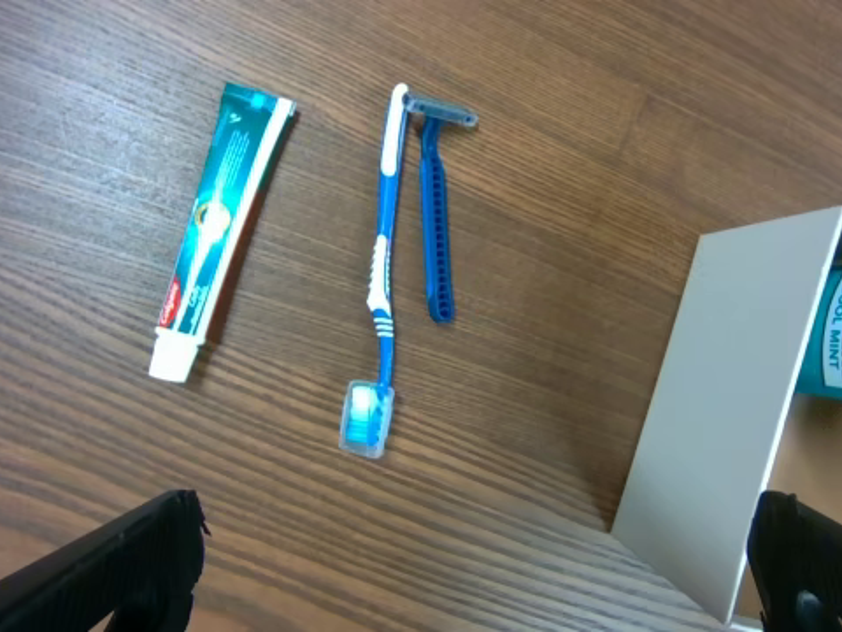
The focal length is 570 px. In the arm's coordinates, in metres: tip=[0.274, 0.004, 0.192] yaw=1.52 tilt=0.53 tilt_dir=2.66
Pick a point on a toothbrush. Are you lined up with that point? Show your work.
Toothbrush: at (367, 409)
Spot straight below the gripper: (385, 391)
Offset right in the picture ≈ -0.009 m
Offset up in the picture ≈ -0.008 m
Picture right, in the arm's axes = (cos(yaw), sin(yaw)) = (cos(1.52), sin(1.52)) = (0.051, 0.999)
Picture up, in the arm's axes = (-sin(yaw), cos(yaw)) = (-0.999, 0.051)
Move = offset right × picture right + offset up × picture up = -0.009 × (0.051, 0.999) + (-0.008) × (-0.999, 0.051) = (0.008, -0.009) m
Target = tip + move = (0.274, 0.004) + (0.008, -0.009) = (0.282, -0.005) m
Distance to move = √(0.008² + (-0.009)²) = 0.012 m
Lined up (within 0.02 m)? 0.012 < 0.02, so yes
